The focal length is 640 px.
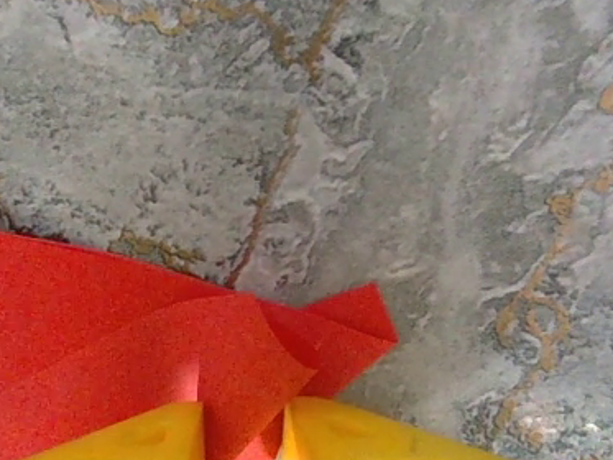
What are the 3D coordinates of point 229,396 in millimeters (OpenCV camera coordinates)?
(-11, 23, 89)

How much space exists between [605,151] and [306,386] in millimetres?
49

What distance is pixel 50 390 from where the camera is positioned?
0.092 m

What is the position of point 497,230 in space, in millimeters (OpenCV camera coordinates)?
(24, 0, 86)

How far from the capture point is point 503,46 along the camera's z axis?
0.078m

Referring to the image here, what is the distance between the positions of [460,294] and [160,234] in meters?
0.041

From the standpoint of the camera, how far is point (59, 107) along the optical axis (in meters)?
0.080

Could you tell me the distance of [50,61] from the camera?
0.257ft

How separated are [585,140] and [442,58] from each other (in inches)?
0.81

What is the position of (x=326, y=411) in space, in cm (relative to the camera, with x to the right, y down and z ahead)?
(0.2, 2.4, 8.7)

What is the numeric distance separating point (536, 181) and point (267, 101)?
35 millimetres

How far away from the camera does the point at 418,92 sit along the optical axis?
0.080 metres

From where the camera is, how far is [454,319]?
0.090 m

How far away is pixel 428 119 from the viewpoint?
0.266ft

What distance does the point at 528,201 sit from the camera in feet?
0.277

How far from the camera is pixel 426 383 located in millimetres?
93

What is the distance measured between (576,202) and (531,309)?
0.050ft
